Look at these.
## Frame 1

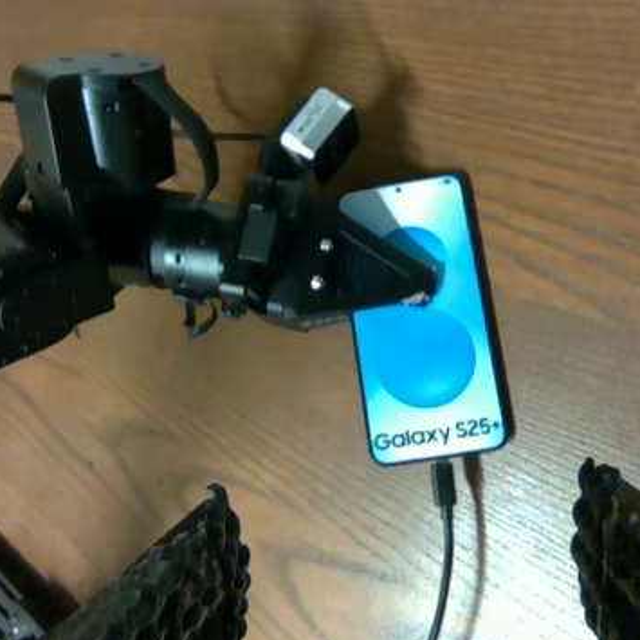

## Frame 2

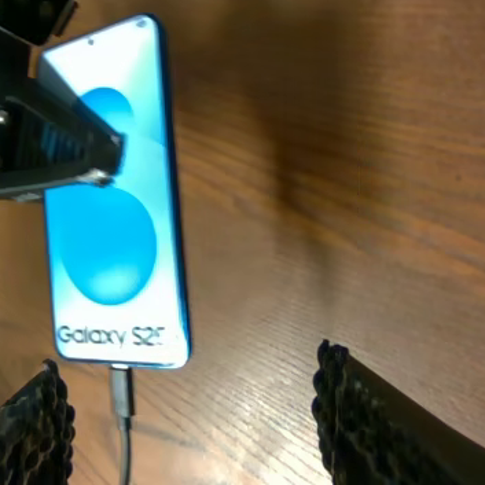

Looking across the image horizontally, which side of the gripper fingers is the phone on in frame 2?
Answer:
Left.
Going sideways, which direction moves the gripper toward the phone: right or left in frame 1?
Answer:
Right.
